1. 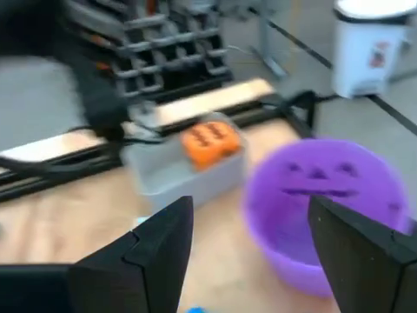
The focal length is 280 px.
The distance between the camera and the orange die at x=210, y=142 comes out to 48 centimetres.
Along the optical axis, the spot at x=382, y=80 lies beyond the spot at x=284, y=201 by 146 centimetres.
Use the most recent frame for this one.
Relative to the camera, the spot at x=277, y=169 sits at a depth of 38 centimetres.
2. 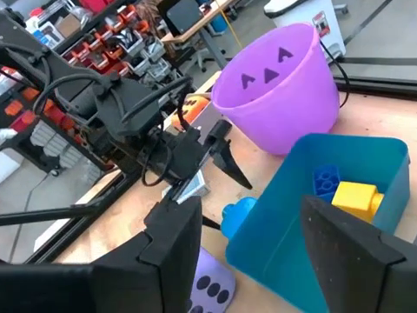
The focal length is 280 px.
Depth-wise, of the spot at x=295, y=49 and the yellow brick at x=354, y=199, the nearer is the yellow brick at x=354, y=199.
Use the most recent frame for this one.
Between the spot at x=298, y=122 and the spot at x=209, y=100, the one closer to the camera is the spot at x=298, y=122.
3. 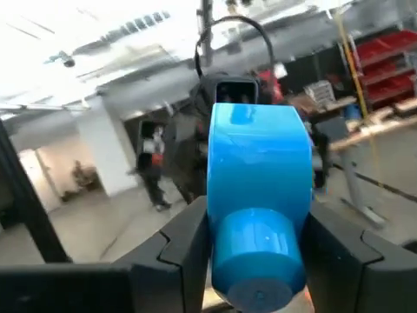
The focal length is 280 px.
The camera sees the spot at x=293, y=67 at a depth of 441 centimetres.
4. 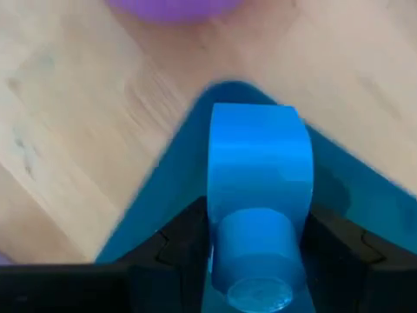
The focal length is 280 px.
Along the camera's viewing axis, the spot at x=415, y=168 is 18 centimetres out.
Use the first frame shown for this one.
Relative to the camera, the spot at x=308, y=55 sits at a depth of 255 centimetres.
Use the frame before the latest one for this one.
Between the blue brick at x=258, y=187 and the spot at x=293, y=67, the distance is 475 centimetres.
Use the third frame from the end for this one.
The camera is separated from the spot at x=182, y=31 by 218 centimetres.
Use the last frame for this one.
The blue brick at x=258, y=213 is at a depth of 8 centimetres.
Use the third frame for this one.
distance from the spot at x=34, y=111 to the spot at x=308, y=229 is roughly 564 centimetres
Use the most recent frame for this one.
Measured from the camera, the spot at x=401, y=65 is 17 centimetres away.
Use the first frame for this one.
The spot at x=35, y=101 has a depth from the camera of 268 centimetres.
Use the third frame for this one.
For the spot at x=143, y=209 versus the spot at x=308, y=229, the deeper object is the spot at x=143, y=209.
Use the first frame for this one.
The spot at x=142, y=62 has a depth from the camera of 210 centimetres.
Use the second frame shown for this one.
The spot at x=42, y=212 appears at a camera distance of 64 centimetres.
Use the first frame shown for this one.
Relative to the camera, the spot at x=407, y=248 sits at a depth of 6 centimetres.
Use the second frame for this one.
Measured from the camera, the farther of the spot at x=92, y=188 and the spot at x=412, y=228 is the spot at x=92, y=188.
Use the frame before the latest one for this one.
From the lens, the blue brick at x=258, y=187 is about 8 centimetres away.
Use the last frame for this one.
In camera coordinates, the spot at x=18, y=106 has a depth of 21 centimetres.
